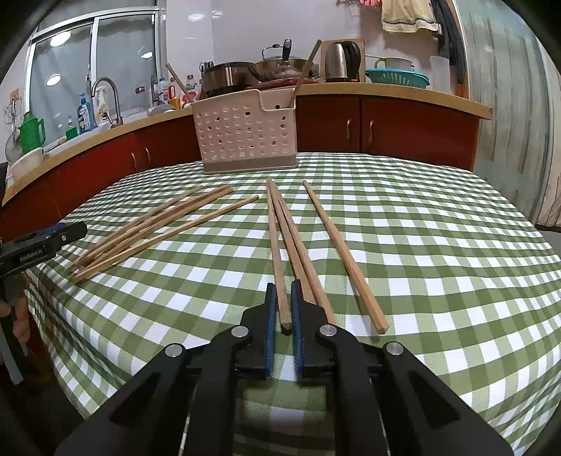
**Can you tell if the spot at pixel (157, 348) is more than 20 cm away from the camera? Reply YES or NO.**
NO.

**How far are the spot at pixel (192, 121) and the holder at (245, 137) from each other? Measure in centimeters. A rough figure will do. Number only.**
71

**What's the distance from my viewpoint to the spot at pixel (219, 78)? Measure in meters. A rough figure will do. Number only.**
0.86

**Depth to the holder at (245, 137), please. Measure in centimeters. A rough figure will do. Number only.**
34

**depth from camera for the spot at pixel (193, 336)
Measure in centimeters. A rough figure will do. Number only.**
11

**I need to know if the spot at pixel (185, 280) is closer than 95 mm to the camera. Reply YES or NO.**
NO.

